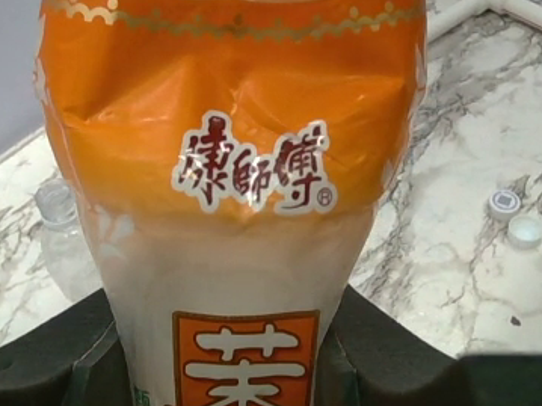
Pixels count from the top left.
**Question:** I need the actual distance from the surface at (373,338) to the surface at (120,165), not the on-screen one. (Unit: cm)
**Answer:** 4.4 cm

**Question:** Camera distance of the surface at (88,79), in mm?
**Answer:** 74 mm

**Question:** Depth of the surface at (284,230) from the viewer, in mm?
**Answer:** 76 mm

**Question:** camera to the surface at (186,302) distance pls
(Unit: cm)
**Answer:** 8.1 cm

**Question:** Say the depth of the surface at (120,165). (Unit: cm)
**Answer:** 7.4 cm

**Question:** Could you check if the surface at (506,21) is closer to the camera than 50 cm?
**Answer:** no

